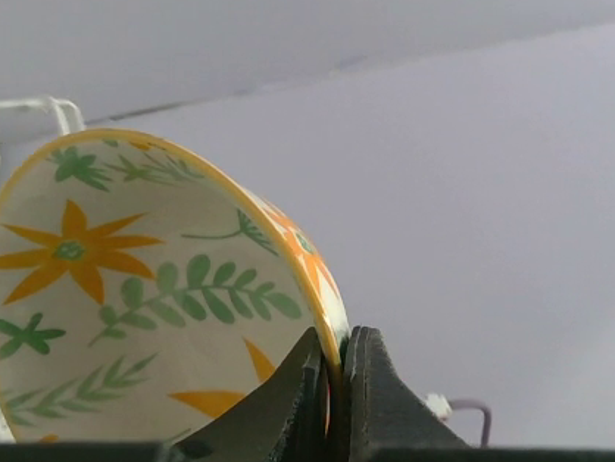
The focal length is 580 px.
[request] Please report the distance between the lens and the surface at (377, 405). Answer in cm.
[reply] It's about 9.0 centimetres away.
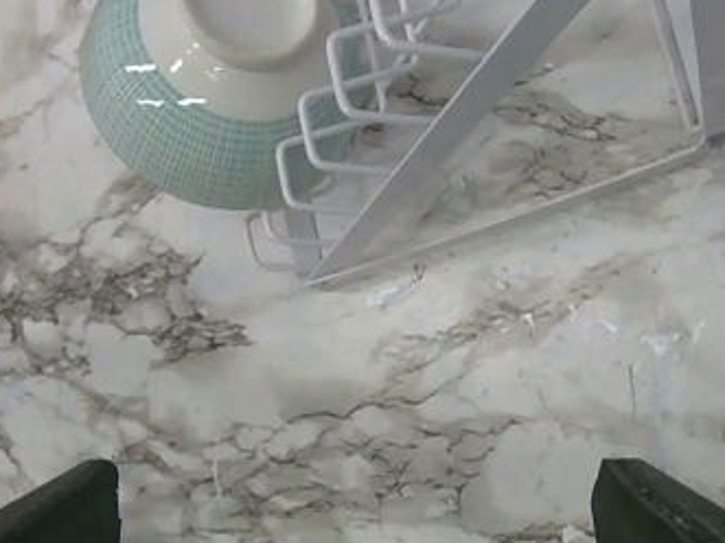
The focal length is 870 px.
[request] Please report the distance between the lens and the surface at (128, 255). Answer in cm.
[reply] It's about 49.9 centimetres away.
